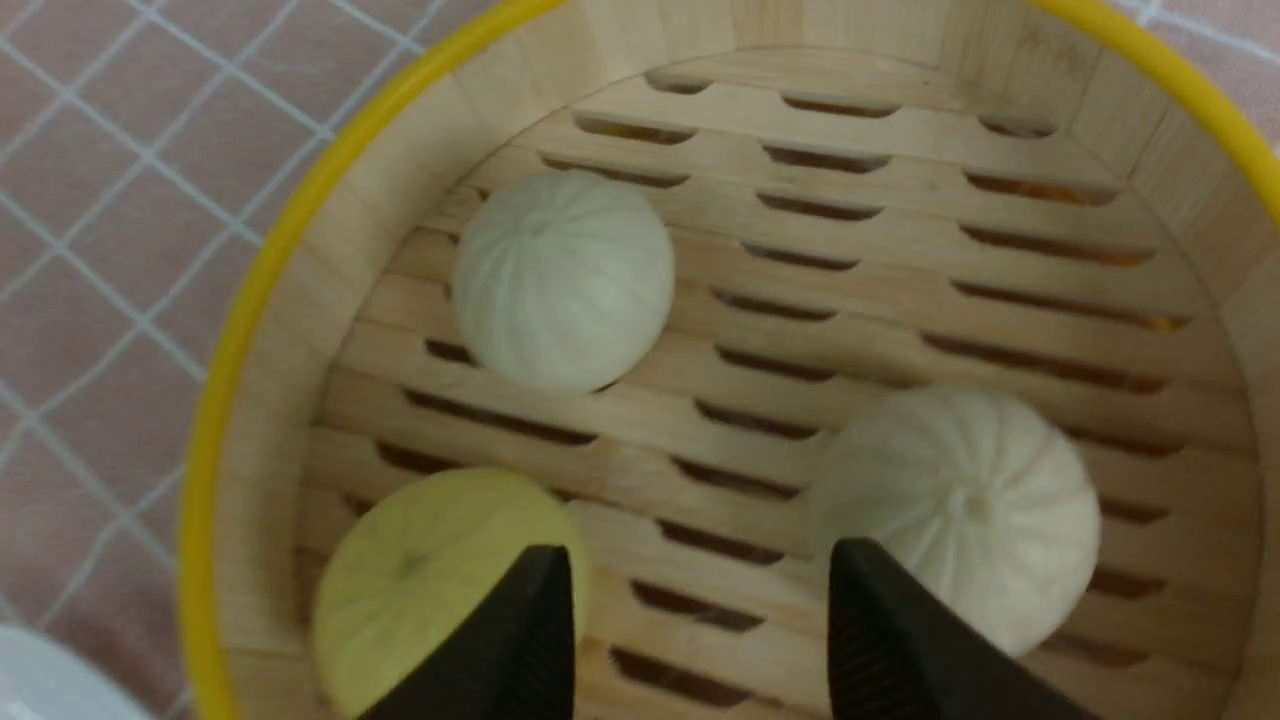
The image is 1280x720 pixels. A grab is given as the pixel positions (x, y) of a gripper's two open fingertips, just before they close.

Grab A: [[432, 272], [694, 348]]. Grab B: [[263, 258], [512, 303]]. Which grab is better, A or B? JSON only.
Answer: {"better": "A", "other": "finger_hits_object"}

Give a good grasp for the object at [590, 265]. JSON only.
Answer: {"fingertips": [[432, 371], [707, 208]]}

